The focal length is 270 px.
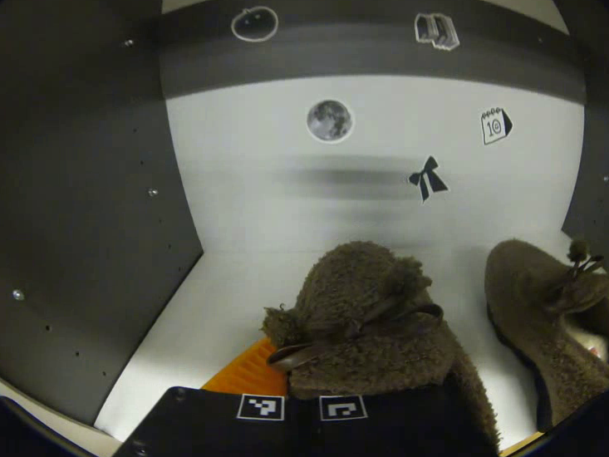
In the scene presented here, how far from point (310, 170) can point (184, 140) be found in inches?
5.38

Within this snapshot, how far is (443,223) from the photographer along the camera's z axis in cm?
26.8

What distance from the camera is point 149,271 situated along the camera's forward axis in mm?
210

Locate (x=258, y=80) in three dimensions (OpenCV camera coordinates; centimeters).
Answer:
(-4.3, -15.3, 20.6)

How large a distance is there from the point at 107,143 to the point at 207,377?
8.38 inches

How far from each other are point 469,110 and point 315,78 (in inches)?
6.09

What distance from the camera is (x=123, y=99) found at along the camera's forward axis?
157 mm

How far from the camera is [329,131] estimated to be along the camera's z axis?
22.9cm

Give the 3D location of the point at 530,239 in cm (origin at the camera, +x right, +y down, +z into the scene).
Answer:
(30.8, 2.4, 26.8)

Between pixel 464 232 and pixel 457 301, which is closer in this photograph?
pixel 457 301

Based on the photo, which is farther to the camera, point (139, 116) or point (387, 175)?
point (387, 175)

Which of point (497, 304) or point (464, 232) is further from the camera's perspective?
point (464, 232)

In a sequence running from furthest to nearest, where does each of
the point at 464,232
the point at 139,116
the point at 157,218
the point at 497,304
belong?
the point at 464,232 → the point at 157,218 → the point at 139,116 → the point at 497,304

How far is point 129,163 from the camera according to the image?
0.594ft

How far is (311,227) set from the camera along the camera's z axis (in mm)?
285

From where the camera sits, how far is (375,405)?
6.9 cm

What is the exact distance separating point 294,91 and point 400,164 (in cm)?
12.7

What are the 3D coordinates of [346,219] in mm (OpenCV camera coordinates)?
(45, -10, 277)

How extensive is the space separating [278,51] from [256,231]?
21.4cm

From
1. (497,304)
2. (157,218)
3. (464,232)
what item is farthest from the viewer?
(464,232)

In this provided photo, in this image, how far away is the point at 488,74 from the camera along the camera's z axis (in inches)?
6.87

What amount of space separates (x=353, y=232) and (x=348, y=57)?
20.1cm

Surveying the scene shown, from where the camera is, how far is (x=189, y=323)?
8.28 inches
